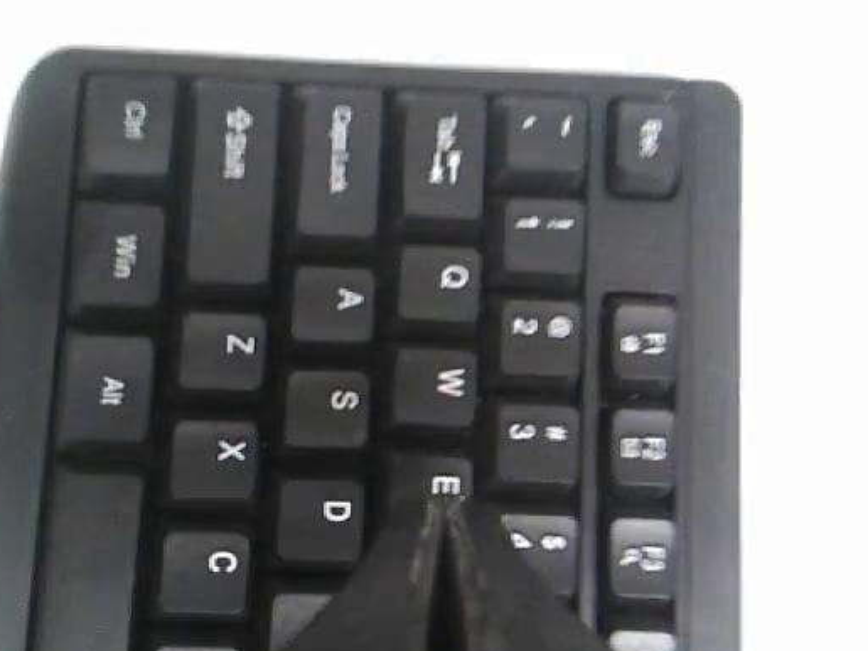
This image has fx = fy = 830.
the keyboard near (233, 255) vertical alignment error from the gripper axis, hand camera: 4 cm up
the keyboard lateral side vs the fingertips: left
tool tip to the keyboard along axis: 5 cm
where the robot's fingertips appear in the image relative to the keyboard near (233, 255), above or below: below
